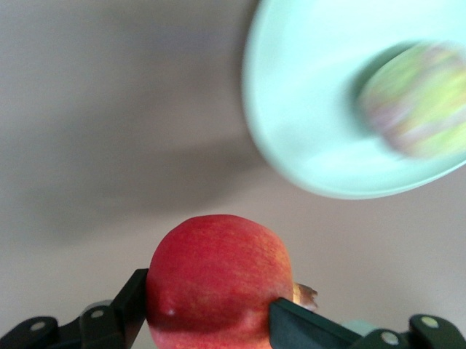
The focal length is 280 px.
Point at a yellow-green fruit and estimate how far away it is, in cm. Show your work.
Location: (416, 99)
Endpoints: (411, 47), (411, 156)
Span in the image = 156 - 47 = 109 px
Actual span ~ 7.7 cm
Distance from the camera = focal length * actual span / span in the image = 280 * 7.7 / 109 = 19.8 cm
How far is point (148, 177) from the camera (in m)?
0.260
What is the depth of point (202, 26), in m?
0.188
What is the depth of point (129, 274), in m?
0.347
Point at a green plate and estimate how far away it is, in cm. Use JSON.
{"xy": [306, 109], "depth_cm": 22.7}
